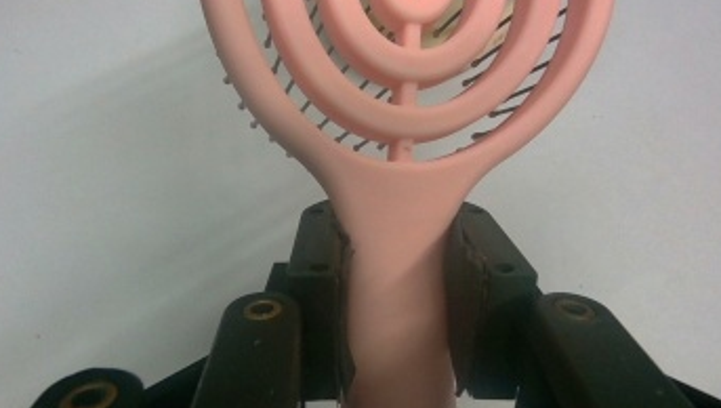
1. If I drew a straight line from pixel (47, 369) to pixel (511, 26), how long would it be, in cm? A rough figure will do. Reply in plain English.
Pixel (511, 26) lies at a distance from pixel (47, 369) of about 20 cm.
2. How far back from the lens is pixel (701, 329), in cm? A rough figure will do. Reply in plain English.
The camera sees pixel (701, 329) at a depth of 19 cm.
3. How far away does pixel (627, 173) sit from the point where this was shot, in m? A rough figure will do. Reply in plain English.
The distance between the lens and pixel (627, 173) is 0.22 m.
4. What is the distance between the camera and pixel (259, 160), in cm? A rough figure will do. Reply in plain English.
Seen from the camera, pixel (259, 160) lies at a depth of 21 cm.
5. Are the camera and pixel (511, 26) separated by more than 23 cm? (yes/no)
No
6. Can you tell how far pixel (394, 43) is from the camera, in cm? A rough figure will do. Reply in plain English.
The camera sees pixel (394, 43) at a depth of 9 cm.
